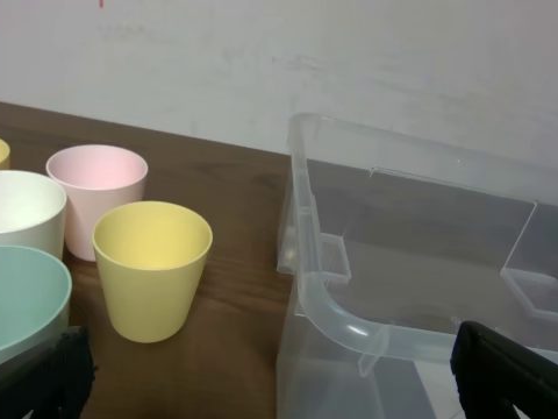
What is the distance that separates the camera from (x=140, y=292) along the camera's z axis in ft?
0.77

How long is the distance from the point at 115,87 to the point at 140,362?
43.8 centimetres

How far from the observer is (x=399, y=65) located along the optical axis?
1.821 feet

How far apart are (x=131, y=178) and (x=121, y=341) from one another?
0.14 metres

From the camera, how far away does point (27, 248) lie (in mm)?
211

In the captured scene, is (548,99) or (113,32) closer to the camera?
(113,32)

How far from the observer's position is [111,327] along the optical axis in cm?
27.8

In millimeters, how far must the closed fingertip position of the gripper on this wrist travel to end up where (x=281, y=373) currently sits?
191

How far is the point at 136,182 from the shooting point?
0.983 feet

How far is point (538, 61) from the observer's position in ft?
1.83

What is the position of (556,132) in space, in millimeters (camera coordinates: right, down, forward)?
(446, -125, 619)

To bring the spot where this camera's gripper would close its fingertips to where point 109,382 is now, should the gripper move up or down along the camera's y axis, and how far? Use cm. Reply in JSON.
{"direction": "down", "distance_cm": 8.0}

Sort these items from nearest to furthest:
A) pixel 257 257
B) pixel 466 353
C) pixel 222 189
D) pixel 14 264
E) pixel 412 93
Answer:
pixel 466 353 < pixel 14 264 < pixel 257 257 < pixel 222 189 < pixel 412 93

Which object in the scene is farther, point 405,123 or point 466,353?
point 405,123

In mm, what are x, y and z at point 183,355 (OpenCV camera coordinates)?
(-71, 107, 273)

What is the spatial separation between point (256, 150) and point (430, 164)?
296 millimetres

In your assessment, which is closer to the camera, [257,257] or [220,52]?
[257,257]

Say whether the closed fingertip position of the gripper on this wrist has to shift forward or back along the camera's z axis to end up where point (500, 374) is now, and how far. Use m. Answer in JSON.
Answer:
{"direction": "back", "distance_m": 0.024}

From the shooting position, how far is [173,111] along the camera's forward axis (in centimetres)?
57.8

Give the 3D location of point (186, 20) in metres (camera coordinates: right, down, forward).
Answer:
(-0.127, -0.259, 0.511)

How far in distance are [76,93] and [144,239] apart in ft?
1.28

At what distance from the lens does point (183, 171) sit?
0.50 metres

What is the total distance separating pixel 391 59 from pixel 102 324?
0.50 m

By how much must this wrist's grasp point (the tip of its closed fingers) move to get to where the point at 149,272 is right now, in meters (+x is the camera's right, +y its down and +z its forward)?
(-0.074, 0.004, 0.129)

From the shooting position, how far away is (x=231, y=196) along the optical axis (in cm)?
47.7

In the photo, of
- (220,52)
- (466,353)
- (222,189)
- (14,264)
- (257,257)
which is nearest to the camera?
(466,353)

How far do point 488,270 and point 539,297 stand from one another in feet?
0.19
